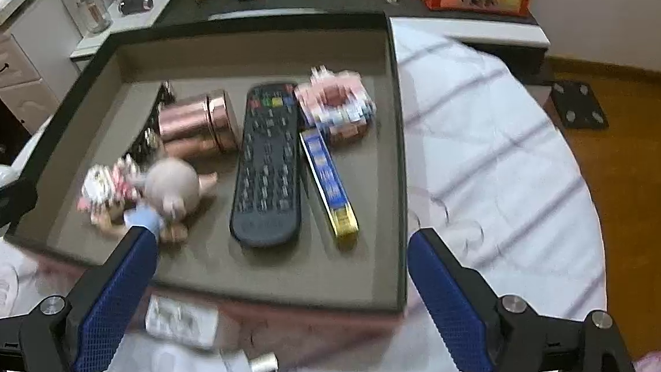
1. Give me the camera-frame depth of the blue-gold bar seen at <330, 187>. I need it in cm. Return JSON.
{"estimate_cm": 21.9}
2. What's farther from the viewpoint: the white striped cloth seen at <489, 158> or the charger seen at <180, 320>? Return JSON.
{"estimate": "white striped cloth"}
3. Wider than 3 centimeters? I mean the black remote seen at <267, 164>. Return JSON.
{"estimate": true}
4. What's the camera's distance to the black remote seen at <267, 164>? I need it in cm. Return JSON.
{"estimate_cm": 24.4}
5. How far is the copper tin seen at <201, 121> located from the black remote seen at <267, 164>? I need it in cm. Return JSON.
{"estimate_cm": 5.6}
